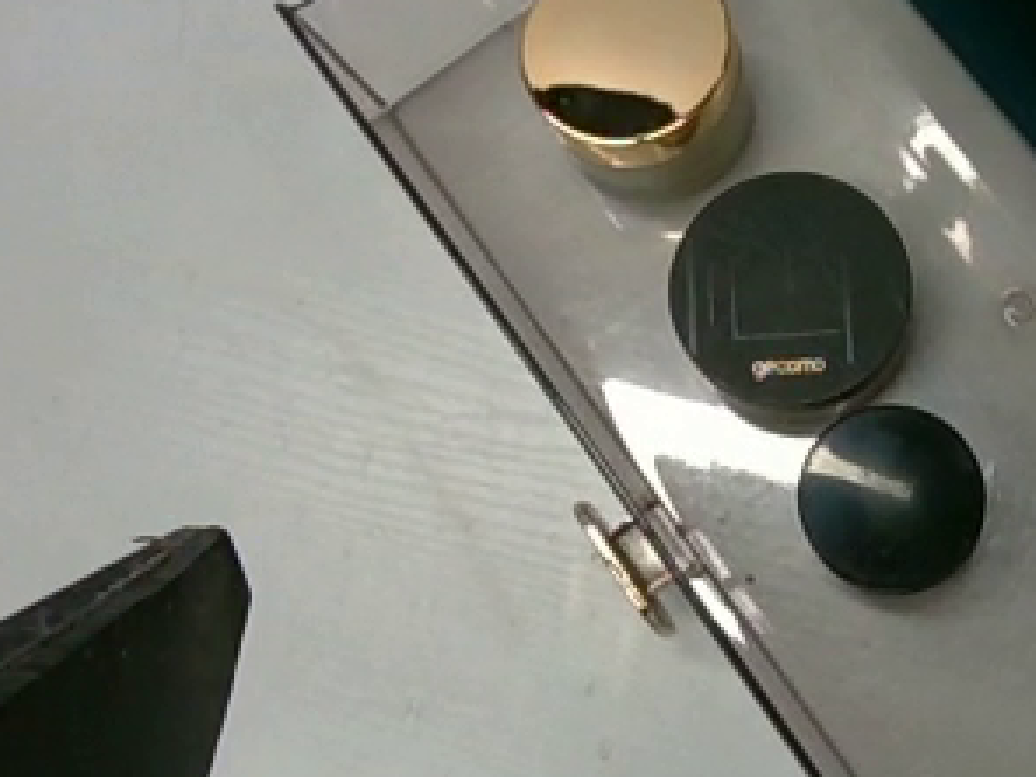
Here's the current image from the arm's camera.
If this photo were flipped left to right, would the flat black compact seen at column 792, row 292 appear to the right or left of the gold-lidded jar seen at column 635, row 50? left
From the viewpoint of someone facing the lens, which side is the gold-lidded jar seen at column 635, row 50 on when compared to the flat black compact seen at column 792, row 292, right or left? right
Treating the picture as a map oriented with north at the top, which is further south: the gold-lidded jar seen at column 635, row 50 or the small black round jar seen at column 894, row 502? the small black round jar
